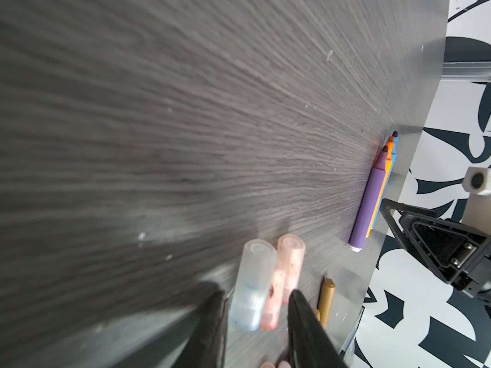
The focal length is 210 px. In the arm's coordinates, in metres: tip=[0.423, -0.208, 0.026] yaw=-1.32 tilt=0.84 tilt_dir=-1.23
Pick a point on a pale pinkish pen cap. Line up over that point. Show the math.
Pale pinkish pen cap: at (291, 245)
Going straight down, the gripper lands at: (254, 304)
Offset right in the image ≈ 0.035 m
Offset up in the image ≈ 0.008 m
Image right, in the arm's axes = (cos(yaw), sin(yaw)) = (cos(-1.32), sin(-1.32)) = (0.248, -0.969)
Image up, in the arm's axes = (-sin(yaw), cos(yaw)) = (0.969, 0.248)
Move = offset right × image right + offset up × image up = 0.035 × (0.248, -0.969) + 0.008 × (0.969, 0.248) = (0.016, -0.032) m
Target = tip + move = (0.423, -0.208) + (0.016, -0.032) = (0.439, -0.240) m
Distance to move = √(0.016² + (-0.032)²) = 0.036 m
Lined up already (within 0.02 m)? 0.036 ≥ 0.02, so no
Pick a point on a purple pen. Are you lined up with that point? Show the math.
Purple pen: at (379, 170)
Going straight down, the gripper lands at: (254, 304)
Offset right in the image ≈ 0.213 m
Offset up in the image ≈ 0.001 m
Image right, in the arm's axes = (cos(yaw), sin(yaw)) = (cos(-1.32), sin(-1.32)) = (0.248, -0.969)
Image up, in the arm's axes = (-sin(yaw), cos(yaw)) = (0.969, 0.248)
Move = offset right × image right + offset up × image up = 0.213 × (0.248, -0.969) + 0.001 × (0.969, 0.248) = (0.054, -0.206) m
Target = tip + move = (0.423, -0.208) + (0.054, -0.206) = (0.477, -0.414) m
Distance to move = √(0.054² + (-0.206)²) = 0.213 m
Lined up (within 0.02 m)? 0.213 ≥ 0.02, so no
